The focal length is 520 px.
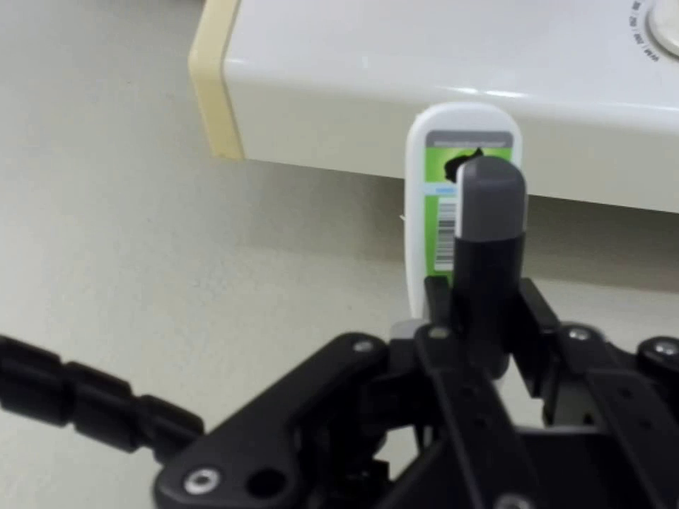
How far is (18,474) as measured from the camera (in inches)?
16.52

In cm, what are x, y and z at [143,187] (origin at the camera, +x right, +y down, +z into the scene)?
(-19.6, -6.8, 54.3)

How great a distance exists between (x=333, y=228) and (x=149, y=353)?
7.65 inches

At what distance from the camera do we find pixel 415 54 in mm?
306

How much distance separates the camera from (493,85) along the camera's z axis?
298mm

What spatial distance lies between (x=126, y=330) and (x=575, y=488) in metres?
0.440

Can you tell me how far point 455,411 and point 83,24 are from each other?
30.11 inches

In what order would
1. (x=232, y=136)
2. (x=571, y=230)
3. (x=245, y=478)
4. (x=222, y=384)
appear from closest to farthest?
(x=245, y=478), (x=232, y=136), (x=222, y=384), (x=571, y=230)

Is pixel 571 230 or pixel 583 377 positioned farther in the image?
pixel 571 230

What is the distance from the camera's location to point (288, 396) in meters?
0.102

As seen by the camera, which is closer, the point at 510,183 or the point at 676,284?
the point at 510,183

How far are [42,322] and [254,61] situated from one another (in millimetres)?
312

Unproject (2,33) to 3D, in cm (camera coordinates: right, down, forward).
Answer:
(-41.5, -27.4, 68.3)

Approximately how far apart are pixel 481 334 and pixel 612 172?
22.5 cm

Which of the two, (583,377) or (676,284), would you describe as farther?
(676,284)

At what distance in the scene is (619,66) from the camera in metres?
0.297

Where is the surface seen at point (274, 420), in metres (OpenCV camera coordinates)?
(-0.012, 0.030, 0.096)

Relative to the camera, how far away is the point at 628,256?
0.468 m

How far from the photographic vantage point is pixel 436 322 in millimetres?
132

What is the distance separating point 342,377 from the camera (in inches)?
4.26

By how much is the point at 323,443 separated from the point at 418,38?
0.271 m

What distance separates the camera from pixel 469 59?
304mm

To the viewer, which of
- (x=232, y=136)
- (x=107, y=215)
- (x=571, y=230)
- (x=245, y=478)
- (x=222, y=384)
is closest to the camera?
(x=245, y=478)
